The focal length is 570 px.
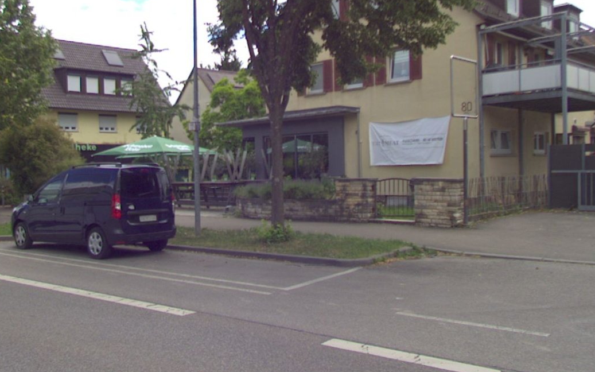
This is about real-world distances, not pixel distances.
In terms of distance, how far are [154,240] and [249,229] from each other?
14.6ft

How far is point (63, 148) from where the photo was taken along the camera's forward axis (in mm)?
25068

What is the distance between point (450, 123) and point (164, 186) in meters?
13.1

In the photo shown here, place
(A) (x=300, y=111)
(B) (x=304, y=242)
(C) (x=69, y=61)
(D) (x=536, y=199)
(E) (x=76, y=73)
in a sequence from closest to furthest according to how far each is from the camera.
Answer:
(B) (x=304, y=242) < (D) (x=536, y=199) < (A) (x=300, y=111) < (E) (x=76, y=73) < (C) (x=69, y=61)

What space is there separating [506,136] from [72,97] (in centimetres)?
2942

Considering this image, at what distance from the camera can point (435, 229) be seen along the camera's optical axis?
13995 mm

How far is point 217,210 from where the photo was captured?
2202 centimetres

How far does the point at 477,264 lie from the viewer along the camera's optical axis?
998 centimetres

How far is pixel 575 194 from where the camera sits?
17.8 meters

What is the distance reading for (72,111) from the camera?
38565mm

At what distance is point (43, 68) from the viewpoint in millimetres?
20783

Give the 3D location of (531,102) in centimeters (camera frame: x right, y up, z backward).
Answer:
(817, 290, -2174)

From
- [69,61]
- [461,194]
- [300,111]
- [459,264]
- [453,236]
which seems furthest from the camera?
[69,61]

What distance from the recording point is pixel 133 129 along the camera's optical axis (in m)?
36.8

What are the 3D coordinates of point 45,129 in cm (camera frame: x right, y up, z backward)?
(-1159, 253, -2503)

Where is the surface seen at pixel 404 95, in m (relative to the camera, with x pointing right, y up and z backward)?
(3.97, 3.34, -22.51)

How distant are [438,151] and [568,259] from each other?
11456 mm

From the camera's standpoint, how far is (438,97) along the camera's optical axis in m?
21.6

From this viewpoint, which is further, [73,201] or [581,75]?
[581,75]

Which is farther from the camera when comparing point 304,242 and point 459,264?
point 304,242

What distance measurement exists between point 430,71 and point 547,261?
41.3 feet

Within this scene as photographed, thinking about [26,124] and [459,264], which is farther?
[26,124]

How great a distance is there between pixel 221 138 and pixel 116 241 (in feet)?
75.9
